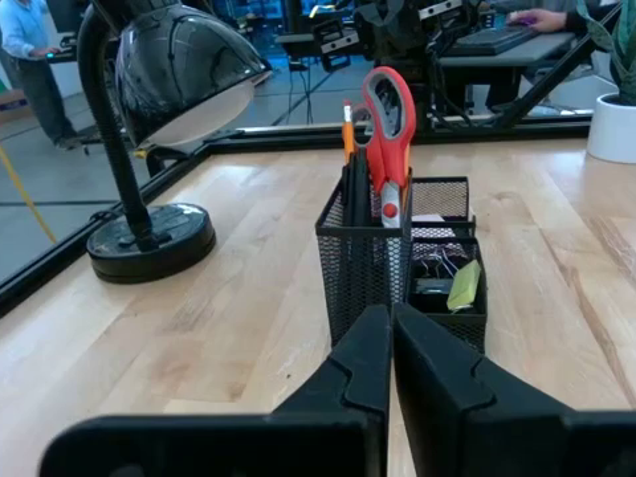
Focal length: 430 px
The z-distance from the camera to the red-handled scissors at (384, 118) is 0.311 m.
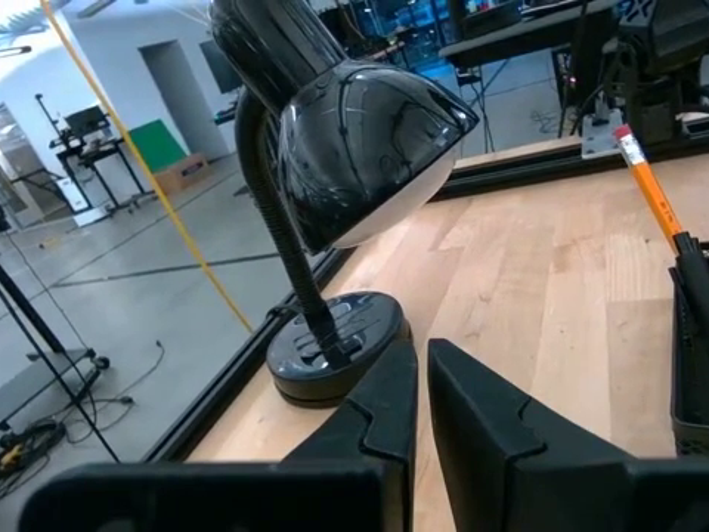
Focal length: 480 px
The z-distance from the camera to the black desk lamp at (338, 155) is 0.263 m.
